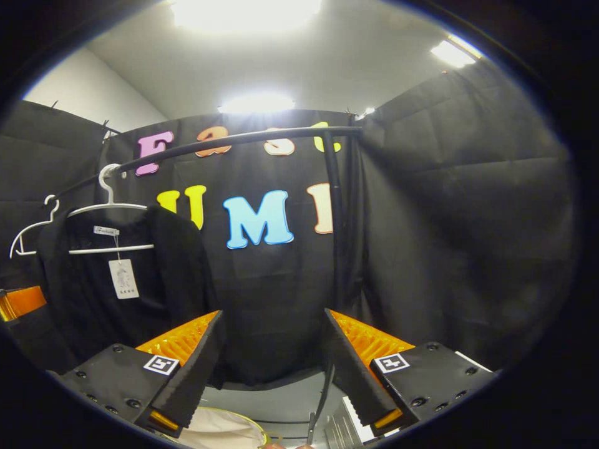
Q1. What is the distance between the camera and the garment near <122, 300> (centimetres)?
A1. 28.1 cm

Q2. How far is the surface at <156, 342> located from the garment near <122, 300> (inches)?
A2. 15.1 in

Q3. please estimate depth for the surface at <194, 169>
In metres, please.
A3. 1.086 m

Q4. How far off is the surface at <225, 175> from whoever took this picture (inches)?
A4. 44.2 in

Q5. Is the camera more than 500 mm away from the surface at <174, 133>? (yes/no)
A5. Yes

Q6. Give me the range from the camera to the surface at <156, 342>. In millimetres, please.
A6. 76 mm

